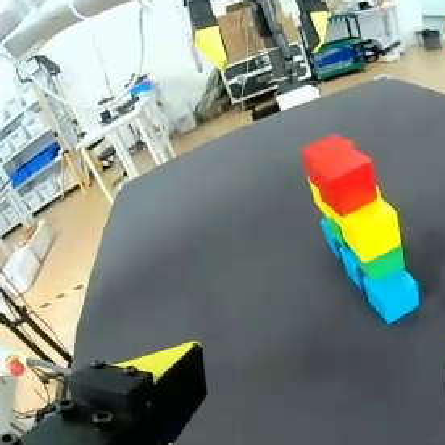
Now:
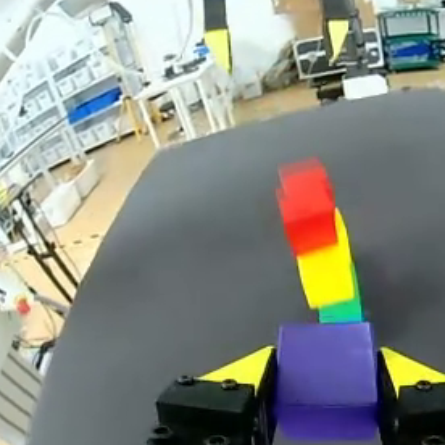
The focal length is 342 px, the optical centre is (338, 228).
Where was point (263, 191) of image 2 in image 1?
[249, 196]
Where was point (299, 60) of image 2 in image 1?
[228, 85]
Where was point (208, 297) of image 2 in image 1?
[230, 304]
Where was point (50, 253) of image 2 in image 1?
[24, 319]
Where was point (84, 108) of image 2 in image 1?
[25, 170]
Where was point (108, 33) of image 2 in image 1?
[38, 88]
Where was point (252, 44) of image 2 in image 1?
[178, 79]
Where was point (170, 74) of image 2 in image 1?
[107, 119]
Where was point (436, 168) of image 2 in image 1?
[411, 145]
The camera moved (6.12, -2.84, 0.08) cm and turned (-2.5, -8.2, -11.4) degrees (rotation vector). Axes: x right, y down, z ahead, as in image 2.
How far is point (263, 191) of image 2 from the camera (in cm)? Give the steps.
In image 1: (249, 196)
Lens distortion: small
Without the rotation = (249, 196) rotated by (2.5, 8.2, 11.4) degrees = (308, 170)
Parallax in x = 308 − 263 = 45 px
Pixels from centre = 308 − 338 = -30 px
Depth = (focal length × move right − pixels from centre × move ahead) ÷ parallax = (342 × 6.12 − (-30) × 0.08) ÷ 45 = (2093.04 − (-2.4)) ÷ 45 = 2095.44 ÷ 45 = 46.6 cm
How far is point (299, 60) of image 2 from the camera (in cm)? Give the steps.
In image 1: (228, 85)
Lens distortion: too large to triangulate
Depth by eye ≈ 349.9 cm
